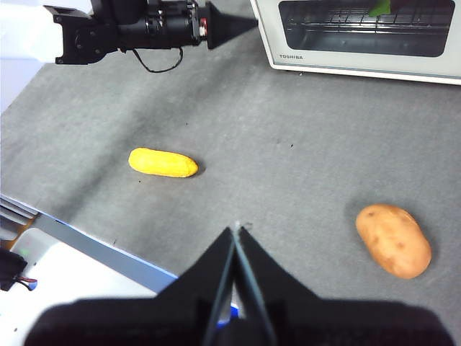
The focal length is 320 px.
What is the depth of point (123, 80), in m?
0.75
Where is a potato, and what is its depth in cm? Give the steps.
Position in the image: (393, 239)
Edges: (370, 253), (419, 225)
Size in the image = √((419 - 370)² + (253 - 225)²) = 56 px
Actual size ≈ 6.1 cm
Distance = focal length × actual size / size in the image = 320 × 6.1 / 56 = 34.9 cm
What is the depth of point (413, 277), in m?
0.35
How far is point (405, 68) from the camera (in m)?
0.47
